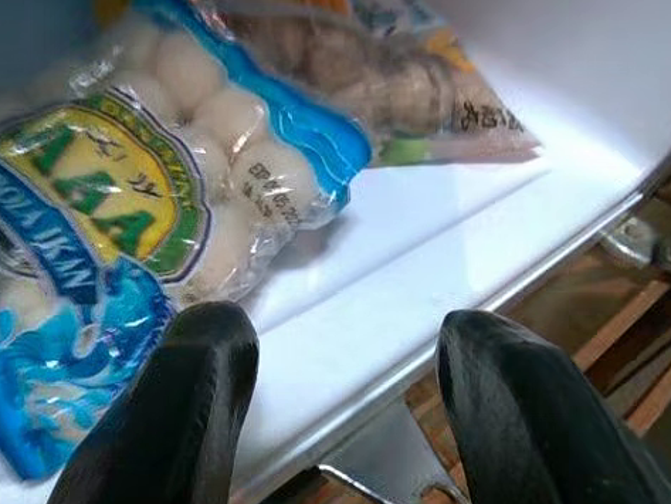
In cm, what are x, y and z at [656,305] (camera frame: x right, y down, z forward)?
(16.5, 2.8, 30.2)

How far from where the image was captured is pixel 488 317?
3.80 inches

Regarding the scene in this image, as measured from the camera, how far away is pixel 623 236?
28.5 centimetres

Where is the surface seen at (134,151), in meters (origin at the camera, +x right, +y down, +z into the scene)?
(-0.055, -0.028, 0.155)

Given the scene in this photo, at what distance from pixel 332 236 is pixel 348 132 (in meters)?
0.047

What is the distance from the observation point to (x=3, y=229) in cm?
13.2

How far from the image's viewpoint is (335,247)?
0.668ft

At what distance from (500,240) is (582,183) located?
0.071 m

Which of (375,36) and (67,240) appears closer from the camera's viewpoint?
(67,240)

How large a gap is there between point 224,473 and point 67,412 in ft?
0.202

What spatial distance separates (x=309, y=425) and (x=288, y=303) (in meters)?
0.042

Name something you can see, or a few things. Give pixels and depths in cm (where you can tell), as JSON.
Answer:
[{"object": "clear snack bag", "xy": [368, 64]}, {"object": "blue fish-ball bag", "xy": [114, 233], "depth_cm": 14.1}]

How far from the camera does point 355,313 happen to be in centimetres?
18.6

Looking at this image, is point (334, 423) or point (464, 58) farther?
point (464, 58)

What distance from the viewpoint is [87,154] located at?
0.150 metres

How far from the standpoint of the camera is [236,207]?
0.160 m

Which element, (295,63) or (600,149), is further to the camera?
(600,149)

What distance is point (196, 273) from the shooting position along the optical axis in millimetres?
147
